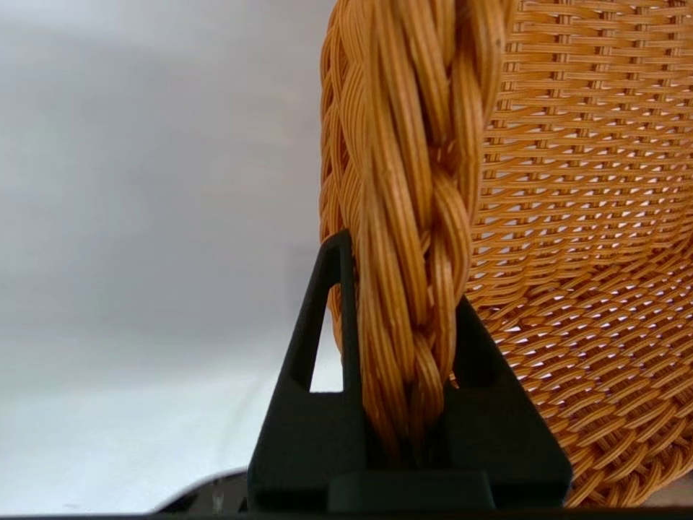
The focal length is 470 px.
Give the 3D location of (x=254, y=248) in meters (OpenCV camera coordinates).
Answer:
(-0.046, -0.006, 0.235)

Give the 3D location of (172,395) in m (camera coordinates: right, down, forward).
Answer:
(-0.093, 0.072, 0.246)

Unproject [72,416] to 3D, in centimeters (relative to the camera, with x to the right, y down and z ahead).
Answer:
(-13.2, 7.5, 22.2)

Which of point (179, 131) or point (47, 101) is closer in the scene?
point (47, 101)

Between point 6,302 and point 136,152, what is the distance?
81mm

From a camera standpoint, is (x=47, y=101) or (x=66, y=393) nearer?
(x=47, y=101)

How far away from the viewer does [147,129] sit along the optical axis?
188 millimetres

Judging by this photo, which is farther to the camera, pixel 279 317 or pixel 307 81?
pixel 279 317

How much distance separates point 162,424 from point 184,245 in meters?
0.106

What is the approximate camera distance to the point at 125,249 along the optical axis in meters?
0.202

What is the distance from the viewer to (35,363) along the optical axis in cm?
20.3

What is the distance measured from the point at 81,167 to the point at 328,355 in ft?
0.587

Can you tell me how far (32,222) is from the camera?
0.180 m

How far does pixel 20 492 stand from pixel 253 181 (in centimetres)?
19.0

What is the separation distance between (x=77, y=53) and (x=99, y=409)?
162 millimetres

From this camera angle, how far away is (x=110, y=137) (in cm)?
18.2

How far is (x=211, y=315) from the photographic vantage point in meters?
0.238

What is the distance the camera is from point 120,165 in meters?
0.188

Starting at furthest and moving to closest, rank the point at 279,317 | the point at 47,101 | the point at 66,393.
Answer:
1. the point at 279,317
2. the point at 66,393
3. the point at 47,101

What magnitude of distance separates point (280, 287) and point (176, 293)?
5.4 cm

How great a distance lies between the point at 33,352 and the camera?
20.0cm

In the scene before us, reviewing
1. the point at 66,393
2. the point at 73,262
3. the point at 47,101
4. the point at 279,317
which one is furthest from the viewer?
the point at 279,317

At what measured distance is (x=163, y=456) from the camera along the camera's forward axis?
260mm
